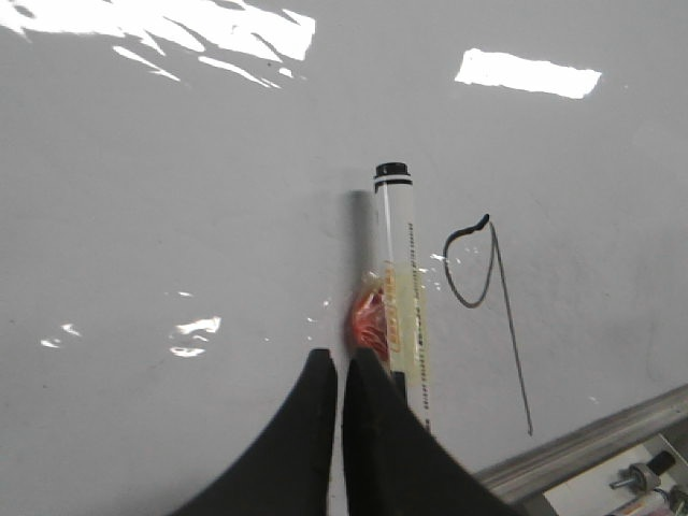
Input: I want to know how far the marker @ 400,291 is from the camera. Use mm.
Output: 207mm
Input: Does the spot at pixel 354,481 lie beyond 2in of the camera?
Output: yes
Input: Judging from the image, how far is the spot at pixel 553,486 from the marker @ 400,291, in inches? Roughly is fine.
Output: 6in
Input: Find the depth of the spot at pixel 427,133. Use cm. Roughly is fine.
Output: 25cm
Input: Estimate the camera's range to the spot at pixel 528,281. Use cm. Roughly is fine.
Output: 29cm
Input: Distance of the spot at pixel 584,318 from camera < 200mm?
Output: no
